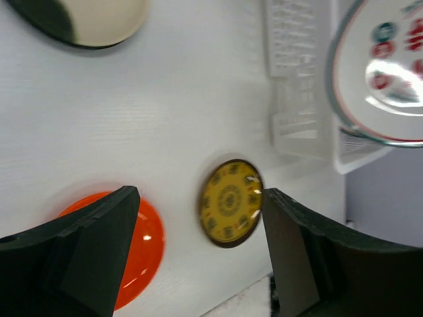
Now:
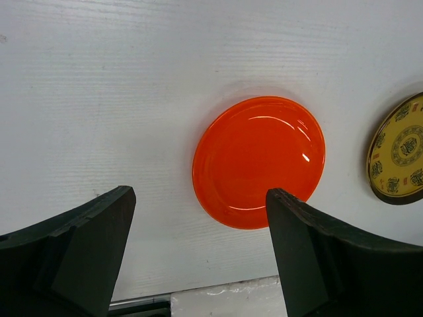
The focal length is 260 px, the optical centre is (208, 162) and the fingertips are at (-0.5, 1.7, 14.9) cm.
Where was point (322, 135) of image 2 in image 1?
[157, 211]
